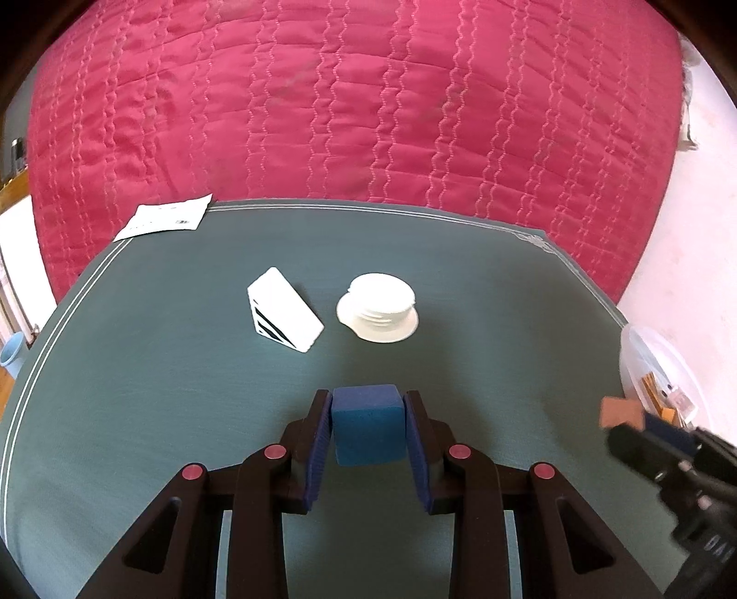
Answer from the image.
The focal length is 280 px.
1. What's the distance to the green cloth at 461,286 from the camera position? Give it in cm.
29.2 centimeters
2. What's the depth to the white paper at 164,220? Give it in cm.
31.3 centimeters
3. How far does the surface at 575,476 lie from the point of view of this shot? Give it in cm.
14.1 centimeters
4. Next: the blue cube at 367,424 or the white wedge block at 283,311, which is closer to the camera?
the blue cube
5. Let me know the depth of the surface at 505,326. Give it in cm.
25.3 centimeters
6. Distance to the surface at 283,196 exceeds distance to the surface at 453,495 by how much? Give it in cm.
34.7 centimeters
7. Checking: how far is the surface at 126,341 from my camera right now? Give it in cm.
17.2 centimeters
8. please estimate depth for the surface at 363,91
Give it in cm.
32.1 centimeters
